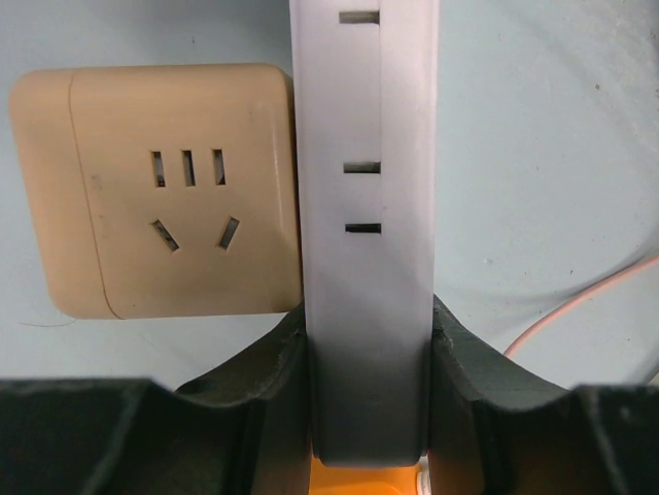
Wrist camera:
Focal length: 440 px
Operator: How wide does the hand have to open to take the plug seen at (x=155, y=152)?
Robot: roughly 5.7 cm
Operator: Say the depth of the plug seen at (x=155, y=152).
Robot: roughly 9.3 cm
